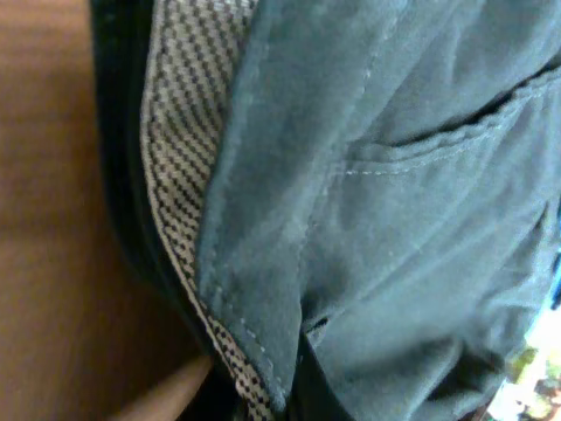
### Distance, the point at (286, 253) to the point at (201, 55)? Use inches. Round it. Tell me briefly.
Straight line: 2 inches.

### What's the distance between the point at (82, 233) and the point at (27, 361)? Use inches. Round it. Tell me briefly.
Approximately 1 inch.

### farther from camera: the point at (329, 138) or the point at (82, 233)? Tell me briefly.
I think the point at (329, 138).

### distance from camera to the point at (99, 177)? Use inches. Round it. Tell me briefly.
Its depth is about 3 inches.

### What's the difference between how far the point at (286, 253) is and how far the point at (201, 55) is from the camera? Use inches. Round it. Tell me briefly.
Looks like 1 inch.

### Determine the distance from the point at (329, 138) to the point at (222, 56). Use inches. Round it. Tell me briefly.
Looks like 2 inches.

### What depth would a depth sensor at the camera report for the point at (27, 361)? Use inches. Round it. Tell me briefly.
The depth is 3 inches.

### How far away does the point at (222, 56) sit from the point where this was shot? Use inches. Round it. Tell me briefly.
3 inches or so.

